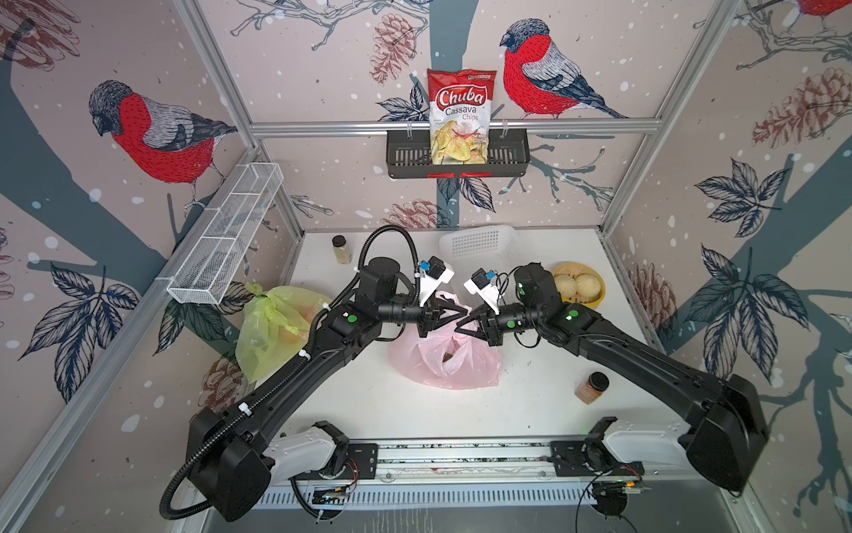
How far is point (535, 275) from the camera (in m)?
0.593
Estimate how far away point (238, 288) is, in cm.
91.6
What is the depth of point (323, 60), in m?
0.822
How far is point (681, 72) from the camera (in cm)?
84.1
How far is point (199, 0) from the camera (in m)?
0.726
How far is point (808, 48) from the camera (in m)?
0.586
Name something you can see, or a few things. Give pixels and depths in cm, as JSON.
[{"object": "green plastic bag", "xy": [275, 327], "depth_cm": 81.7}, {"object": "pale spice jar black lid", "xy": [342, 254], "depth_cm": 109.2}, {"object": "orange spice jar black lid", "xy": [589, 391], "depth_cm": 78.9}, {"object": "Chuba cassava chips bag", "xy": [459, 100], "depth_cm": 86.4}]
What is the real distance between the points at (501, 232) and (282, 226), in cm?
78.7
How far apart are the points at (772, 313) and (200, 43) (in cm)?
139.5
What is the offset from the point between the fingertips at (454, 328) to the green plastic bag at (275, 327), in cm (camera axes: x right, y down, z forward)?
-44.7, 2.2, 11.5
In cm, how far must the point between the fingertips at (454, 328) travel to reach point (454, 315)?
4.6
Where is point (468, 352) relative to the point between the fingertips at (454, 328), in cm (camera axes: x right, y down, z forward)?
2.9, 4.4, -2.6
